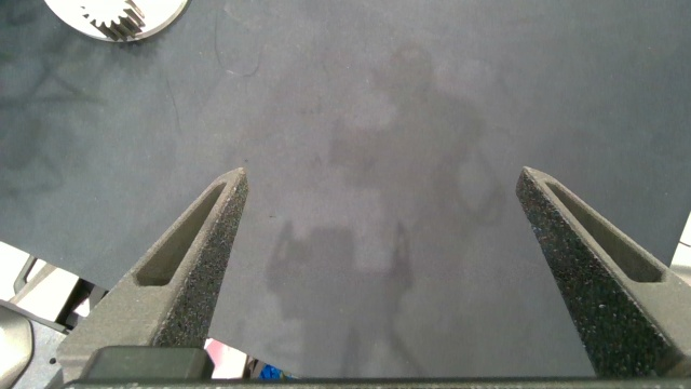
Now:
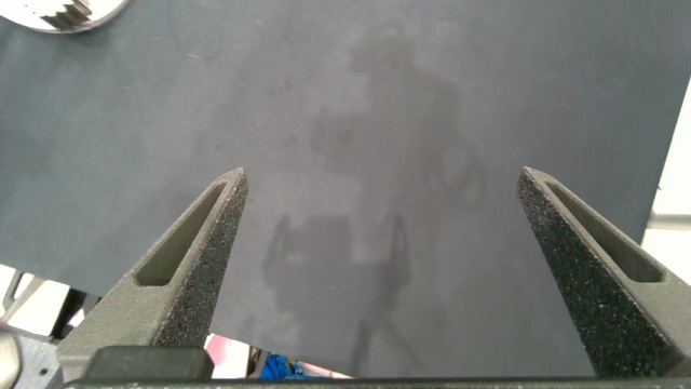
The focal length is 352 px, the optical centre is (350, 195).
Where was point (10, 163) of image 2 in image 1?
[51, 158]
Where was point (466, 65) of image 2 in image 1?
[494, 104]
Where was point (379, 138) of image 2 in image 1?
[402, 167]
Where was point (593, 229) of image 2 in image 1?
on the gripper
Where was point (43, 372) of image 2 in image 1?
[53, 361]
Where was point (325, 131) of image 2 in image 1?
[350, 155]
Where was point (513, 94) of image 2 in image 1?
[537, 136]
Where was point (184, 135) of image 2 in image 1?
[215, 146]
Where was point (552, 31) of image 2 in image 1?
[580, 78]
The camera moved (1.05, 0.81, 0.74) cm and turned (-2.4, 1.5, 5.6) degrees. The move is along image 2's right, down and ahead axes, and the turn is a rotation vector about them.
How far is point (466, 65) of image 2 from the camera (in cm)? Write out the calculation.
Match in image 1: (494, 104)
Lens distortion: small
Corrected for the turn = (494, 104) rotated by (2.4, -1.5, -5.6) degrees = (475, 76)
Disparity in y = 76 - 65 = 11 px
Pixels from centre = 76 - 195 = -119 px
Depth = (focal length * move down - pixels from centre * move ahead) / disparity = (352 * 0.81 - (-119) * 0.74) / 11 = (285.12 - (-88.06)) / 11 = 373.18 / 11 = 33.9 cm
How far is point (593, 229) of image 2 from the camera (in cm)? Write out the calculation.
Match in image 1: it moves with the camera, so can't triangulate
Estimated depth ≈ 9.5 cm
